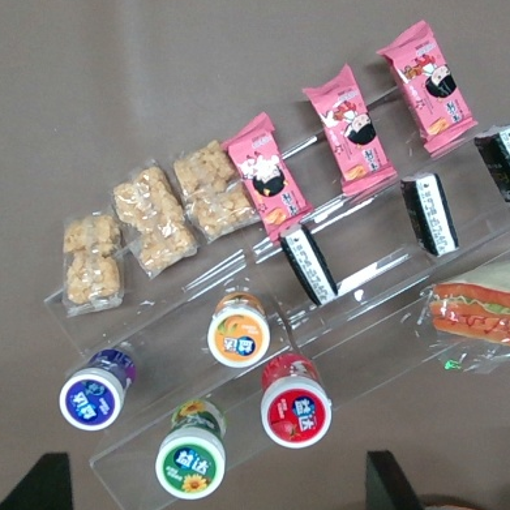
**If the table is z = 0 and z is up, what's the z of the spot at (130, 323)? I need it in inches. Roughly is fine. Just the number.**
0

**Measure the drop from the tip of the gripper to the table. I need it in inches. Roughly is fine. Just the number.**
18

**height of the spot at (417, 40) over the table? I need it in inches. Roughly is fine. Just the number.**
2

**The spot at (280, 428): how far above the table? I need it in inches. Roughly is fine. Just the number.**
9

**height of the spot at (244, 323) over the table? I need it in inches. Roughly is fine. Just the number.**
7

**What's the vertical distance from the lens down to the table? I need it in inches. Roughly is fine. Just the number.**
24

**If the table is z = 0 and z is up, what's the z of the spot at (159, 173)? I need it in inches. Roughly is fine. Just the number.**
1

